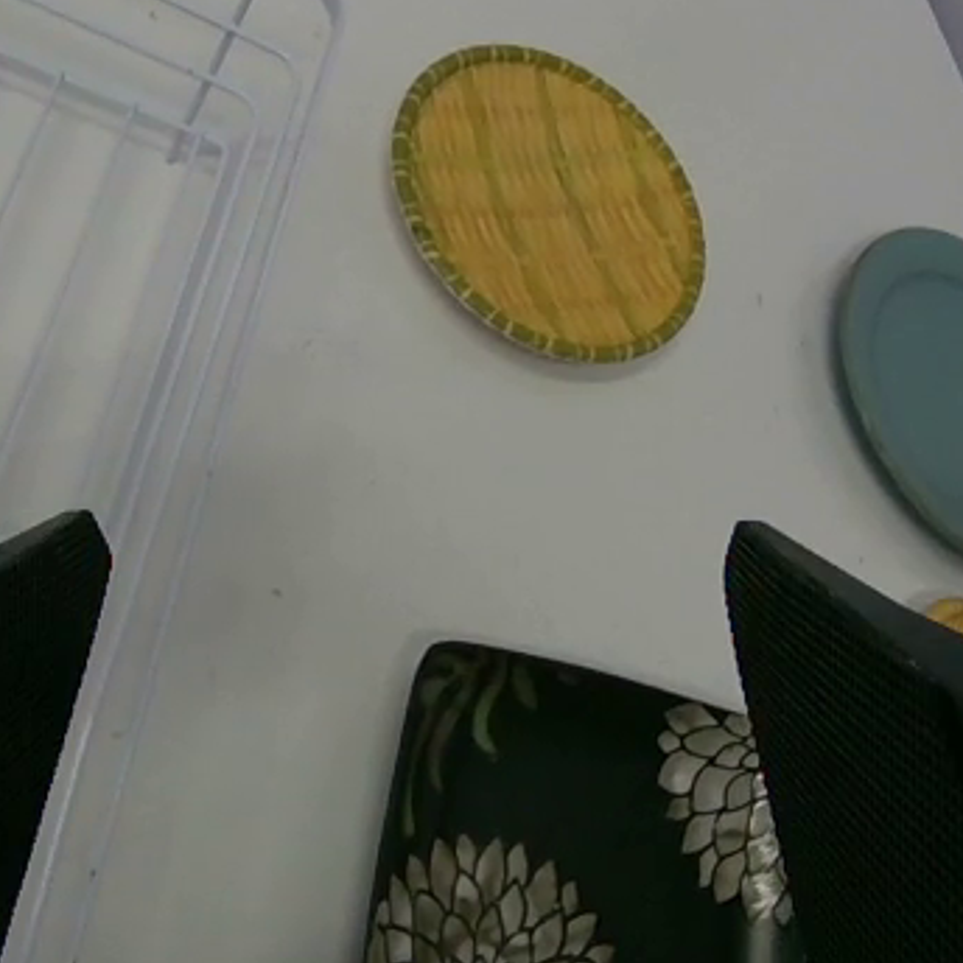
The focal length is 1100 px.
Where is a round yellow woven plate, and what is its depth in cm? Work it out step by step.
Location: (547, 202)
Edge pixels: (420, 77), (675, 333)
Size in pixels = sqrt((675 - 420)^2 + (333 - 77)^2) = 361 px
Physical size ≈ 17.5 cm
Distance from the camera = focal length * physical size / size in pixels = 1100 * 17.5 / 361 = 53.3 cm
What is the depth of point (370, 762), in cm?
41.4
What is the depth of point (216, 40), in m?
0.51
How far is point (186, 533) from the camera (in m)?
0.42
